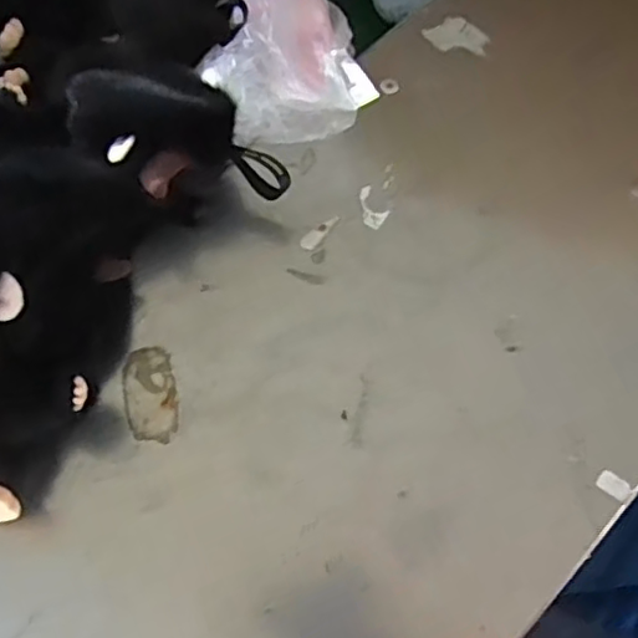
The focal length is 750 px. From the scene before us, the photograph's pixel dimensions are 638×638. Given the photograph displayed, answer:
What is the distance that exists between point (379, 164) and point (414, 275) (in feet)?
0.21

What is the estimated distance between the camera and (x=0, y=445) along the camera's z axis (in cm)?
28.6

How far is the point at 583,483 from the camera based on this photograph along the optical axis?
319 millimetres

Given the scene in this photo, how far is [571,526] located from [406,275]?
0.428 feet

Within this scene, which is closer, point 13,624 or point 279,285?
point 13,624

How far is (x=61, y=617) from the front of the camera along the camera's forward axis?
290 mm

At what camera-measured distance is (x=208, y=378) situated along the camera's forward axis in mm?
327

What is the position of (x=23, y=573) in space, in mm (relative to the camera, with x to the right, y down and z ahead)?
(-119, 102, 296)

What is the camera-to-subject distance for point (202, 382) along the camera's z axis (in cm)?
32.6

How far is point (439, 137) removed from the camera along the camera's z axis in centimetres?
37.9

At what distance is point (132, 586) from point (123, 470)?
0.05 metres

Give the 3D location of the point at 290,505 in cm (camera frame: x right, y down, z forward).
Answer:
(-1.2, 7.8, 31.0)

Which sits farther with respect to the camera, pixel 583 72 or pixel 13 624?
pixel 583 72

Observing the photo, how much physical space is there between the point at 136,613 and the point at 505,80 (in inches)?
12.23

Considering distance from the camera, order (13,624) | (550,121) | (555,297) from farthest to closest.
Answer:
(550,121) > (555,297) > (13,624)

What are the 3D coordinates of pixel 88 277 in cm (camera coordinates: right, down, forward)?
(-9.9, -1.8, 31.9)

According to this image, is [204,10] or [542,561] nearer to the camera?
[542,561]

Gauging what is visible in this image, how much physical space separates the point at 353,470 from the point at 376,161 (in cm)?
15.5

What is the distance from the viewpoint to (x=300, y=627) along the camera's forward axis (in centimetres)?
29.3

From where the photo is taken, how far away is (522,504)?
0.32 metres

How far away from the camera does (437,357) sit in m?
0.34

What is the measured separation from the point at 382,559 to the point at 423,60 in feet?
0.84

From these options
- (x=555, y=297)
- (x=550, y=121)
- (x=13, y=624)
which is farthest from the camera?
(x=550, y=121)
